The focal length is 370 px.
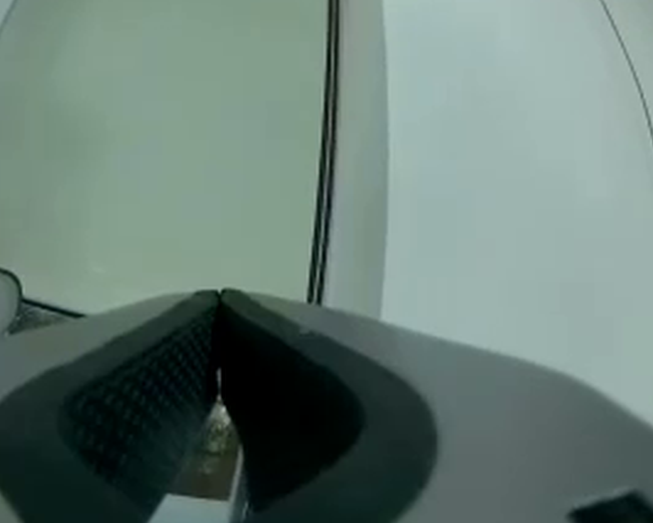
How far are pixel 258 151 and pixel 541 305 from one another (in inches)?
20.77

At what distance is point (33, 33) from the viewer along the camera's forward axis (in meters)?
0.483

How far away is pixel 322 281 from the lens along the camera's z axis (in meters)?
0.694

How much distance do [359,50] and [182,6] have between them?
0.384 m

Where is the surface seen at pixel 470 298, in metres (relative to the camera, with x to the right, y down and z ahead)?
(0.195, 0.056, 0.540)

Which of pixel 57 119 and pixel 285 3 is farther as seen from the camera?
pixel 285 3

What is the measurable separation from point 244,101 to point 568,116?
0.623m

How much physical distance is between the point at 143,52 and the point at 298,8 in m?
0.360

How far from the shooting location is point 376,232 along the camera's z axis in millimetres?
530

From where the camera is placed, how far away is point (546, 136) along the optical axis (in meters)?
0.619

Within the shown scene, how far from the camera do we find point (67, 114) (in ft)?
1.721

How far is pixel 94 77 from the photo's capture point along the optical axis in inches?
21.17

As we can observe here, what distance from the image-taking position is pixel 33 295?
52.2 cm

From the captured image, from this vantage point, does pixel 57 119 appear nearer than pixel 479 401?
No

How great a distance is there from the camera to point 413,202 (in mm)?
514

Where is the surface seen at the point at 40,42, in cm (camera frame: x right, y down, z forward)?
(-55.6, -39.3, 49.2)

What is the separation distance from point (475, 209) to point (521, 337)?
0.656 ft

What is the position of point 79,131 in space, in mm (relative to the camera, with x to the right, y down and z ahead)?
(-435, -206, 535)

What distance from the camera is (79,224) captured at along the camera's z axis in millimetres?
544

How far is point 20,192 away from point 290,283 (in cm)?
50.4

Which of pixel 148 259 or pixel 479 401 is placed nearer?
pixel 479 401
